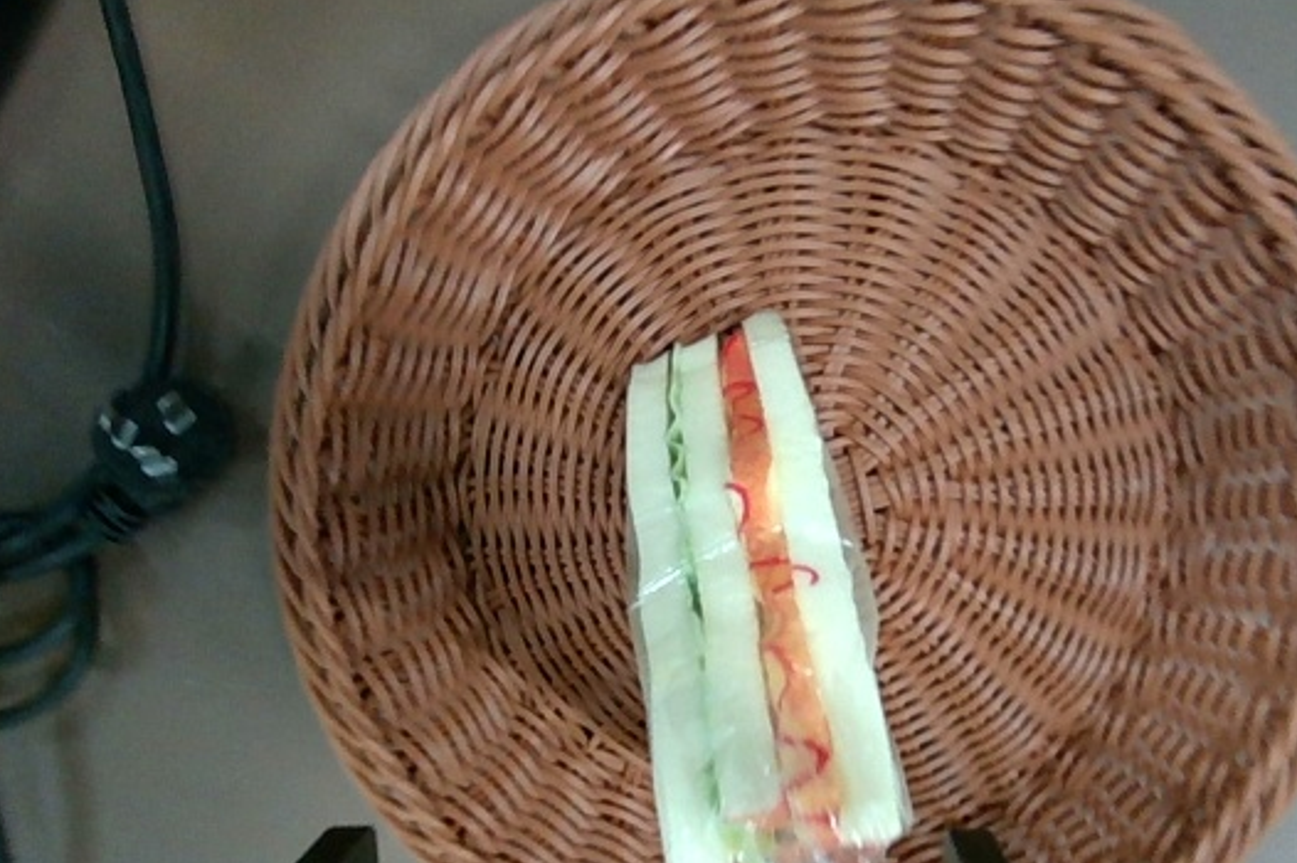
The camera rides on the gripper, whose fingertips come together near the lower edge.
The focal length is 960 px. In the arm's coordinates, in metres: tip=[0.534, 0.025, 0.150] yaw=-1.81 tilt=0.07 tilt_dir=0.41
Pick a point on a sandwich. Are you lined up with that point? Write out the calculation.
Sandwich: at (753, 632)
Where the gripper would land: (684, 777)
Gap right in the image ≈ 0.013 m
Gap up in the image ≈ 0.025 m
Image right, in the arm's axes = (cos(yaw), sin(yaw)) = (cos(-1.81), sin(-1.81)) = (-0.237, -0.972)
Image up, in the arm's axes = (-sin(yaw), cos(yaw)) = (0.972, -0.237)
Move = gap right × image right + gap up × image up = 0.013 × (-0.237, -0.972) + 0.025 × (0.972, -0.237) = (0.021, -0.019) m
Target = tip + move = (0.534, 0.025) + (0.021, -0.019) = (0.555, 0.006) m
Length of the move = √(0.021² + (-0.019)²) = 0.028 m
Lined up (within 0.02 m)? 0.028 ≥ 0.02, so no
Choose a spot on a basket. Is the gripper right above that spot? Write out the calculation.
Basket: at (1128, 304)
Where the gripper would land: (684, 777)
Gap right in the image ≈ 0.123 m
Gap up in the image ≈ 0.104 m
Image right, in the arm's axes = (cos(yaw), sin(yaw)) = (cos(-1.81), sin(-1.81)) = (-0.237, -0.972)
Image up, in the arm's axes = (-sin(yaw), cos(yaw)) = (0.972, -0.237)
Move = gap right × image right + gap up × image up = 0.123 × (-0.237, -0.972) + 0.104 × (0.972, -0.237) = (0.072, -0.144) m
Target = tip + move = (0.534, 0.025) + (0.072, -0.144) = (0.606, -0.119) m
Length of the move = √(0.072² + (-0.144)²) = 0.161 m
Lined up (within 0.02 m)? 0.161 ≥ 0.02, so no
